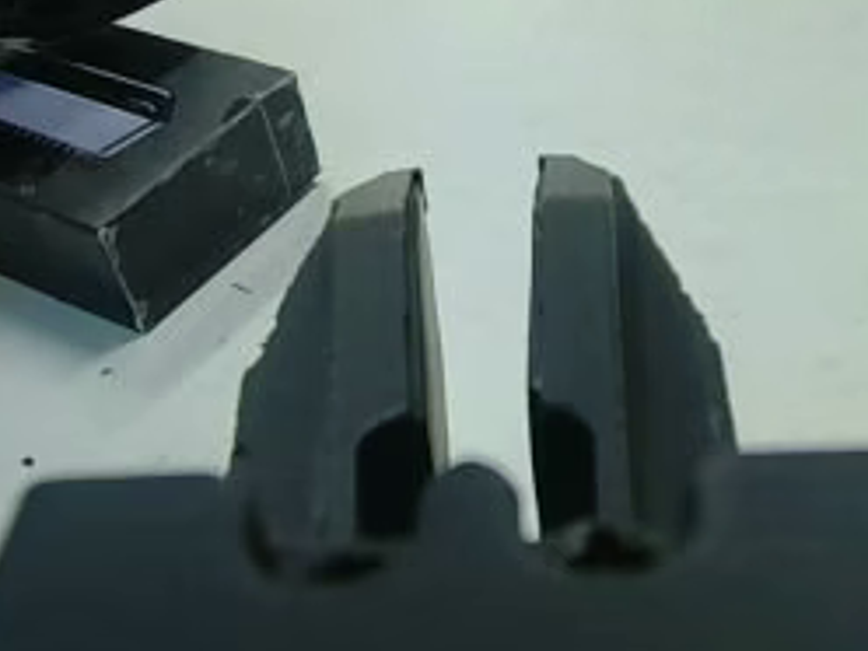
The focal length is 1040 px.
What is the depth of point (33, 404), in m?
0.179
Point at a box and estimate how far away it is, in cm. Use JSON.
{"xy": [106, 166], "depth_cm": 19.3}
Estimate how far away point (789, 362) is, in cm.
17.2
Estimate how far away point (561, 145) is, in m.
0.229
